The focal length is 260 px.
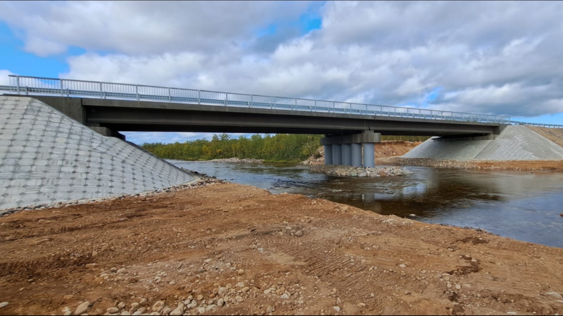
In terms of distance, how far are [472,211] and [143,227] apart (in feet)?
53.1

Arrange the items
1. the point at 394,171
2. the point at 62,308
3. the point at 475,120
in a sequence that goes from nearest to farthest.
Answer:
the point at 62,308, the point at 394,171, the point at 475,120

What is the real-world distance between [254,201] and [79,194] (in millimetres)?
9488

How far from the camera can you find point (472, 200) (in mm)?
17656

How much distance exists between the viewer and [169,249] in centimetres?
707

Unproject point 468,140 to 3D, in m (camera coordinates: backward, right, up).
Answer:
(-56.59, 40.45, 3.84)

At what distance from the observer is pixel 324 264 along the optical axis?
5977 millimetres

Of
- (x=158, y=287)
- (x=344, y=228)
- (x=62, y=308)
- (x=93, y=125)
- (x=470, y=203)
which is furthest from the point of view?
(x=93, y=125)

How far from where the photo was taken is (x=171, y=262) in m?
6.15

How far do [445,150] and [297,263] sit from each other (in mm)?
62777

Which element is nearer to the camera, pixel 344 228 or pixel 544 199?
pixel 344 228

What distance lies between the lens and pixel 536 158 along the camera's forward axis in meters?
43.5

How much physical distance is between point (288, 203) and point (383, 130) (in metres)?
32.2

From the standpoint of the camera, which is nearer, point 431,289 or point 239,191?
point 431,289

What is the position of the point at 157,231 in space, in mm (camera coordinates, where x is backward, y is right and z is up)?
(-8680, -4107, -2441)

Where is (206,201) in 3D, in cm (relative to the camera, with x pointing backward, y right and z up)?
(-1440, -413, -237)

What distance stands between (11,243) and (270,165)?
187 ft

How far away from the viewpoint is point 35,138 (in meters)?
17.0

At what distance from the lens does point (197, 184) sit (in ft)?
68.1

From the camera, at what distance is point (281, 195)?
16.2 meters

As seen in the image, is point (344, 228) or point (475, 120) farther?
point (475, 120)

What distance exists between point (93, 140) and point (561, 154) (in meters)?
67.1

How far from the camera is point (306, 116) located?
34.0 m
